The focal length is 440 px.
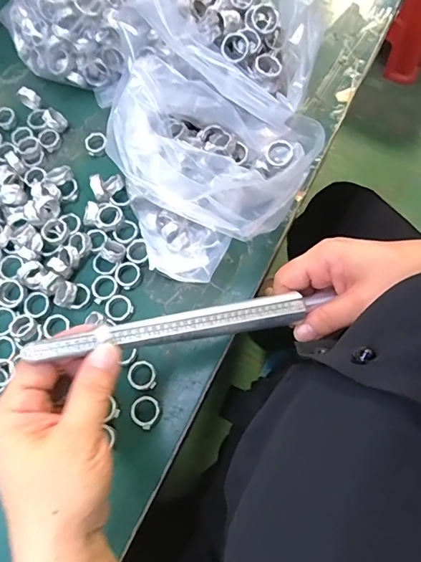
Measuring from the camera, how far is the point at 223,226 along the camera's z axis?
302mm

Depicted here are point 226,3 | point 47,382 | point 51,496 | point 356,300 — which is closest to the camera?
point 51,496

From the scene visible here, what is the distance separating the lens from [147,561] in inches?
15.79

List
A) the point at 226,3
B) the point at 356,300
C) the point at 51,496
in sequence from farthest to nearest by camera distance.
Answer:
the point at 226,3
the point at 356,300
the point at 51,496

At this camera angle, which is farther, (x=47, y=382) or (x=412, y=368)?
(x=47, y=382)

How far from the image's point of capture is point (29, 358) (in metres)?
0.243

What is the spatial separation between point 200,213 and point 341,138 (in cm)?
102.4

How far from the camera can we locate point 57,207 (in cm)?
37.2

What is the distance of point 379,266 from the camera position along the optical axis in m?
0.293

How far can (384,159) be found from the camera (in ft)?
3.907

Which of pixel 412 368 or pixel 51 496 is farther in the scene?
pixel 51 496

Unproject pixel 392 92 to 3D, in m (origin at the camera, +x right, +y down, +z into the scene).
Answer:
(0.522, -0.539, 1.262)

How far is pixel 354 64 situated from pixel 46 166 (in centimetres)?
30.1

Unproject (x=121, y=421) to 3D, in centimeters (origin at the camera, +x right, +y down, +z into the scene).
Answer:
(-6.5, 10.3, 32.2)

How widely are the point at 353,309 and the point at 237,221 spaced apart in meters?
0.098

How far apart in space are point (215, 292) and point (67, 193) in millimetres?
157

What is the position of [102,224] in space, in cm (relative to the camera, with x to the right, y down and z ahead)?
(-8.9, -4.6, 36.2)

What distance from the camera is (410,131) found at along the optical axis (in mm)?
1218

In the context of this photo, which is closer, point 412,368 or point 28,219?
point 412,368

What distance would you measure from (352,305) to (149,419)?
6.43 inches

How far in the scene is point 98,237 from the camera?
14.59 inches

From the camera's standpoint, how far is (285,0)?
0.346m

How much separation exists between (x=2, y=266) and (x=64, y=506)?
0.220 meters
